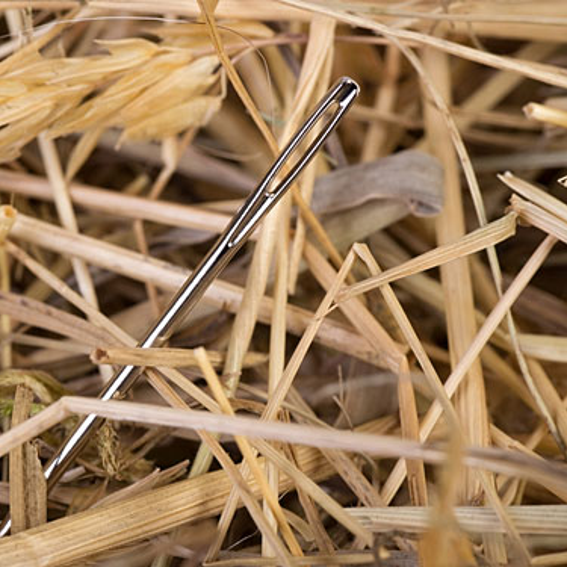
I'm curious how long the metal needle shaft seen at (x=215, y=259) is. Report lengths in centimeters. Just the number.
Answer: 5.6
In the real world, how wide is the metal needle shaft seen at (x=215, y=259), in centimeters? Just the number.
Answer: 0.2
